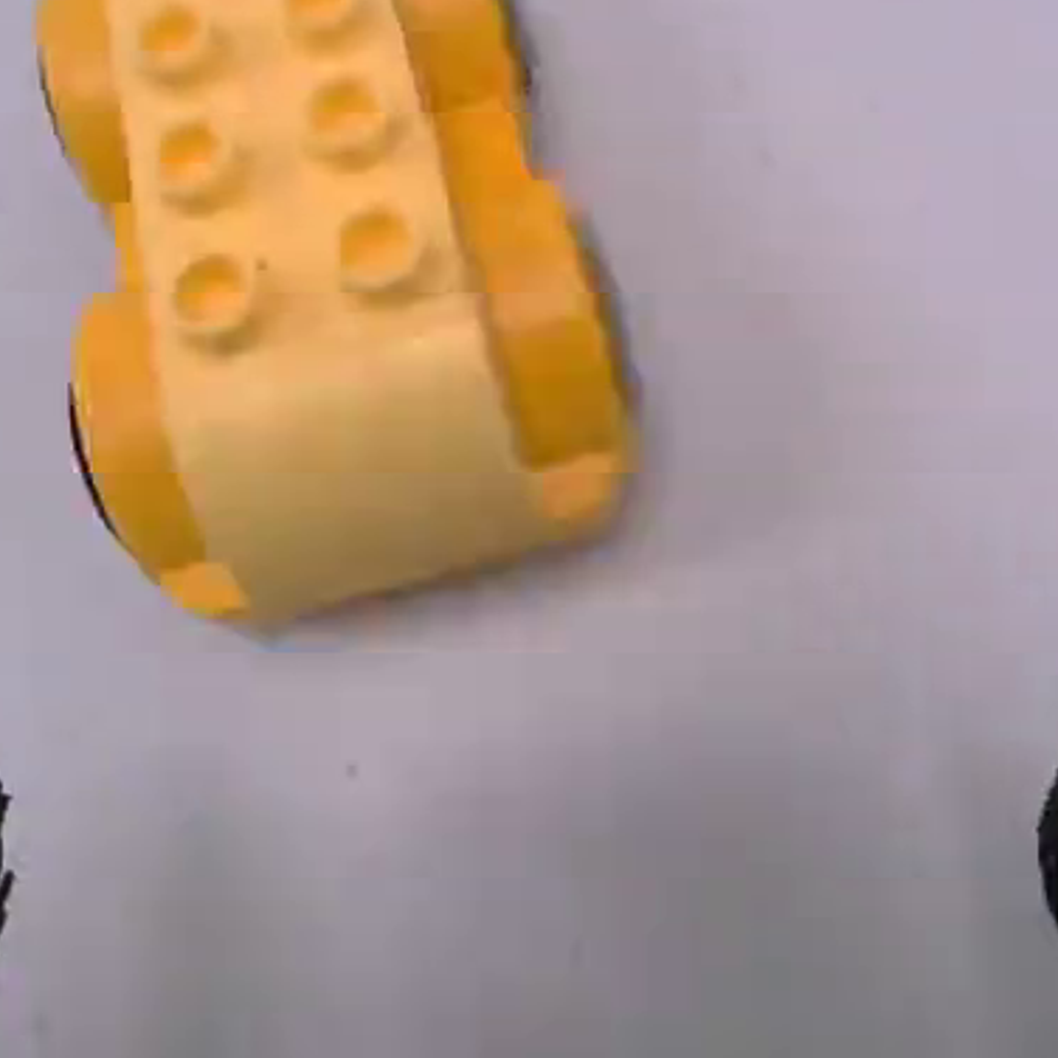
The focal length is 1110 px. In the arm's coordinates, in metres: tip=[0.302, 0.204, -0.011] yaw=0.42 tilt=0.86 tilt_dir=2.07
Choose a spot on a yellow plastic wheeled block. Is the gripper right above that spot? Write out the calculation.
Yellow plastic wheeled block: at (324, 246)
Going straight down, the gripper lands at: (557, 815)
Error right in the image ≈ -0.018 m
Error up in the image ≈ 0.048 m
Image right, in the arm's axes = (cos(yaw), sin(yaw)) = (cos(0.42), sin(0.42)) = (0.913, 0.408)
Image up, in the arm's axes = (-sin(yaw), cos(yaw)) = (-0.408, 0.913)
Move = error right × image right + error up × image up = -0.018 × (0.913, 0.408) + 0.048 × (-0.408, 0.913) = (-0.036, 0.036) m
Target = tip + move = (0.302, 0.204) + (-0.036, 0.036) = (0.266, 0.240) m
Distance to move = √((-0.036)² + 0.036²) = 0.051 m
Lined up (within 0.02 m)? 0.051 ≥ 0.02, so no
